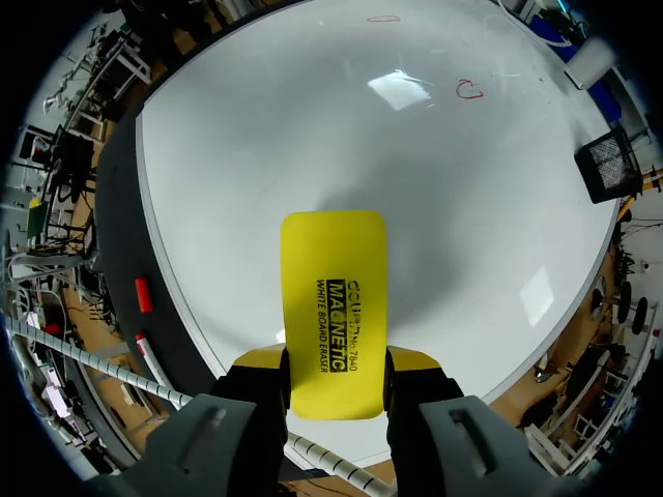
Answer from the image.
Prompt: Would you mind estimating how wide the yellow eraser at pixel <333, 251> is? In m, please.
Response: 0.043 m

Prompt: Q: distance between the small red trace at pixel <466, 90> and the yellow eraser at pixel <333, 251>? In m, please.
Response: 0.218 m

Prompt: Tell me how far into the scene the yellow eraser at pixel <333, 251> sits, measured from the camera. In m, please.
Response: 0.089 m

